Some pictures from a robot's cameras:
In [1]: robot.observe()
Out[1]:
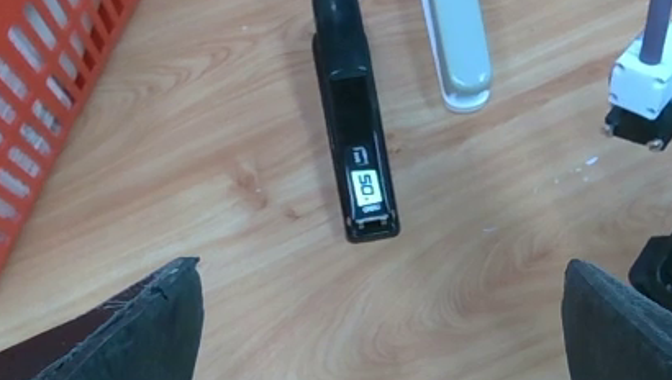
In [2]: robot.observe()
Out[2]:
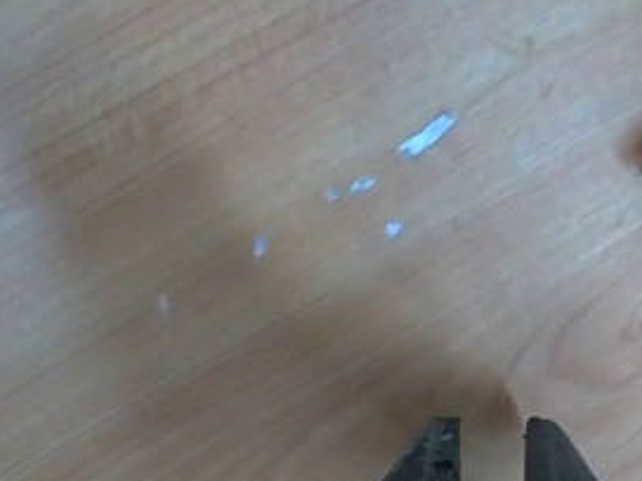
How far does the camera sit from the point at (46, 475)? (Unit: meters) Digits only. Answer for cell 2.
0.143
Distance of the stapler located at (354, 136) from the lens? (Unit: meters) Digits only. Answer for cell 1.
0.398
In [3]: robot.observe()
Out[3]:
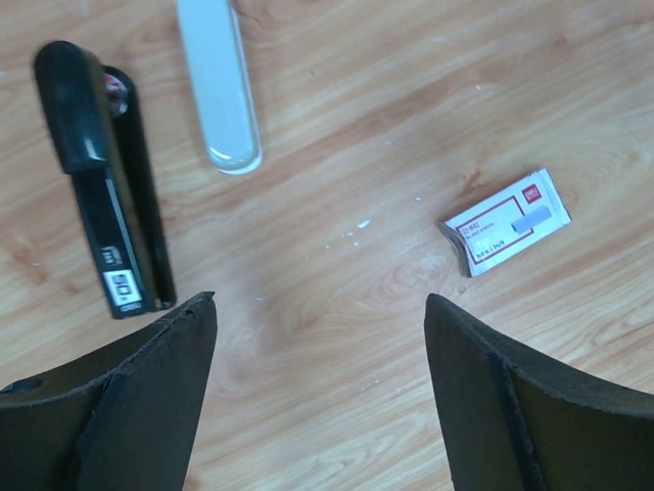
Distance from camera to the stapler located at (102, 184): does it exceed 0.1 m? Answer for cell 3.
yes
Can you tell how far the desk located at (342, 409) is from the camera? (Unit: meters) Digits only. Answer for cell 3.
0.278
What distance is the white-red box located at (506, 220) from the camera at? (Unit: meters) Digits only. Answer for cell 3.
0.273
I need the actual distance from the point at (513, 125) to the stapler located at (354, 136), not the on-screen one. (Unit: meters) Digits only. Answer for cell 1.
0.109
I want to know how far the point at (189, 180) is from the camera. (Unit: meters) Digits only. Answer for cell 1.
0.442
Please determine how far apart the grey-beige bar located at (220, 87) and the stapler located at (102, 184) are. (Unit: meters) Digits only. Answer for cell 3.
0.079
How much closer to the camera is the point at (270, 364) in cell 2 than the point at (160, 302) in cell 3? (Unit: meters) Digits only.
0.118
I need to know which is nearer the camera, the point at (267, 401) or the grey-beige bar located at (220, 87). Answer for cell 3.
grey-beige bar located at (220, 87)
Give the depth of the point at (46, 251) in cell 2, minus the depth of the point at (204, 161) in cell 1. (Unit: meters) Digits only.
-0.312
